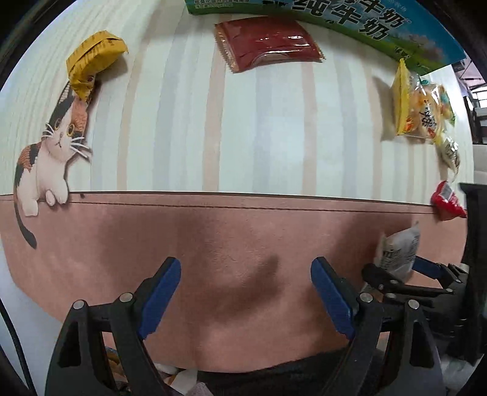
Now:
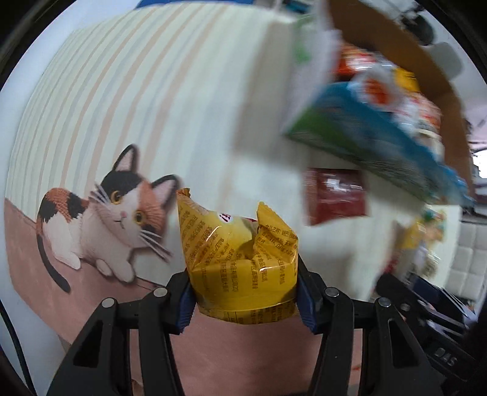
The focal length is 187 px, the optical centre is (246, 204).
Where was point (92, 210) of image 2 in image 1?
[43, 147]
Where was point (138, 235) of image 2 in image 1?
[69, 146]
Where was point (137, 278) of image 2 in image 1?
[70, 193]
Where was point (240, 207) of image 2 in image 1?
[149, 79]
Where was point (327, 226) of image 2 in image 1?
[263, 70]
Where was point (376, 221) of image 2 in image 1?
[344, 71]
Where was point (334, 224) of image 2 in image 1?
[272, 68]
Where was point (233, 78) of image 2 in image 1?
[147, 3]
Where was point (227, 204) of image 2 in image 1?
[136, 80]
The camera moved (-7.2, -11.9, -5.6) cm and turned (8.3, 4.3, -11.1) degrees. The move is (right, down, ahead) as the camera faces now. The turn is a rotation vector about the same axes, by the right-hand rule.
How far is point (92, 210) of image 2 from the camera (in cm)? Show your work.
Same point in image 1: (43, 147)
Lens distortion: too large to triangulate
Estimated depth ≈ 17.3 cm
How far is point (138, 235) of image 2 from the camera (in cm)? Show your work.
Same point in image 1: (69, 146)
Lens distortion: too large to triangulate
Estimated depth ≈ 18.2 cm
